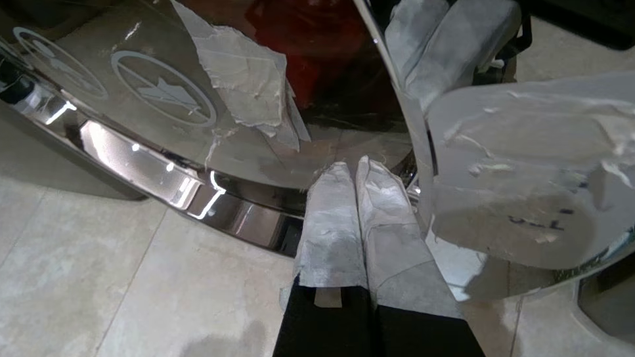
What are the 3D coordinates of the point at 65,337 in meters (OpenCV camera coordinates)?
(-0.503, 0.318, 0.836)

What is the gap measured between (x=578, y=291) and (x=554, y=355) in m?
0.100

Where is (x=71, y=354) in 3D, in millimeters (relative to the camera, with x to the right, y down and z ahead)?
(-478, 342, 813)

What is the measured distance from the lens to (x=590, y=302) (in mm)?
553

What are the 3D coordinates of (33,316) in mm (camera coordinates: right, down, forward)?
(-604, 294, 889)

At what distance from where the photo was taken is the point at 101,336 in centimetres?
80.6

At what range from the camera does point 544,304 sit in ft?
2.105

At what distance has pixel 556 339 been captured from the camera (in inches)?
24.23

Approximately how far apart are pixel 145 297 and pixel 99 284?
12.3cm

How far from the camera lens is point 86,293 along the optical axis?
0.866 meters

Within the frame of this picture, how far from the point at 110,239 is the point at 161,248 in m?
0.140

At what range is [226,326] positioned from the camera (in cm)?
74.7

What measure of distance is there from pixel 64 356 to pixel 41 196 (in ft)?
1.384

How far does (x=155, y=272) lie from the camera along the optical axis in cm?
83.4

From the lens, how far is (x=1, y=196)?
3.562ft

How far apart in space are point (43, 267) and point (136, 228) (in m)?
0.252

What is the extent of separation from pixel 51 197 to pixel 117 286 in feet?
1.156

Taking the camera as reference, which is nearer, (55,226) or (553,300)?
(553,300)

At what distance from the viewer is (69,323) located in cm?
84.5
